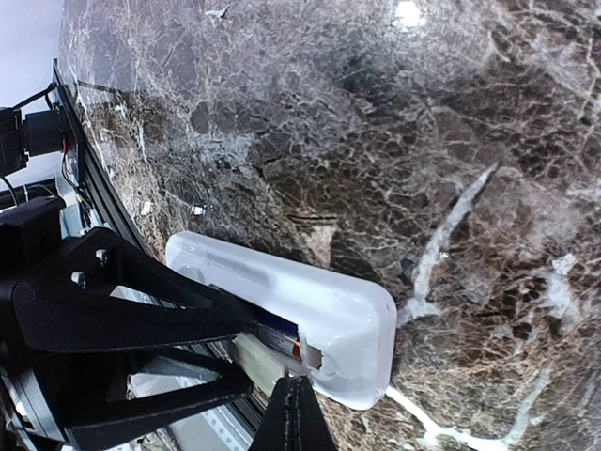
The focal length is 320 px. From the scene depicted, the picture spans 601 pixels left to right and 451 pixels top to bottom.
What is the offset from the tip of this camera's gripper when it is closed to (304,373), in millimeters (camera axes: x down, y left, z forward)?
(-2, -4, 7)

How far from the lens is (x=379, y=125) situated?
0.087 metres

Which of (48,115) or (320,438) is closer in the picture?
(320,438)

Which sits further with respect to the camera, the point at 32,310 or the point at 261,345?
the point at 261,345

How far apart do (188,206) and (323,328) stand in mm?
111

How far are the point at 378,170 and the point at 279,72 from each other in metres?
0.051

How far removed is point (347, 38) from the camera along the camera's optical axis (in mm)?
85

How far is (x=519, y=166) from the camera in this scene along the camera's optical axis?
6.3cm

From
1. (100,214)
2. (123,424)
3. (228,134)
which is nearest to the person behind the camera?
(123,424)

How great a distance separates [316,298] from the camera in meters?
0.099

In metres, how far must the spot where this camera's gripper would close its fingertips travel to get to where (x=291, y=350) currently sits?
0.015

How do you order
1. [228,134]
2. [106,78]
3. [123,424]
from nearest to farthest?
[123,424] → [228,134] → [106,78]

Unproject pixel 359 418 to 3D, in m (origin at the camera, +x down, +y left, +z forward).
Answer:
(0.086, -0.030, 0.125)

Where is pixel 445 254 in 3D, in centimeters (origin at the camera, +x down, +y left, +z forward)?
(0.8, -4.3, 8.3)

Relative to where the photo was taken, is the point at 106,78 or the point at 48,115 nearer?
the point at 106,78

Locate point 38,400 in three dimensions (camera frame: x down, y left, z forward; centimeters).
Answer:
(6.0, 8.7, 7.5)

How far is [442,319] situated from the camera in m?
0.088

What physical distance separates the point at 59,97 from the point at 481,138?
1.712 feet

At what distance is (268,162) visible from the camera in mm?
121

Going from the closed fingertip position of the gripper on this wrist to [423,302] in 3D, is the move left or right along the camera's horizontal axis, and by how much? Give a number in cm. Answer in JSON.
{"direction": "right", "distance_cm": 4.0}

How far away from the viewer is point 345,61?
0.287ft

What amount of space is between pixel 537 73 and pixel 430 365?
0.092 m

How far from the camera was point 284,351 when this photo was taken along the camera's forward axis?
0.108 m

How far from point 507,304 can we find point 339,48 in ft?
0.292

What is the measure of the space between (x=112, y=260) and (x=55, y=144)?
365mm

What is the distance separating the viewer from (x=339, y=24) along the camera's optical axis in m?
0.085

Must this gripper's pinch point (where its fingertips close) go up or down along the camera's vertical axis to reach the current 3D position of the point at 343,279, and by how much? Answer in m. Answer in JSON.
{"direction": "up", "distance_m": 0.035}
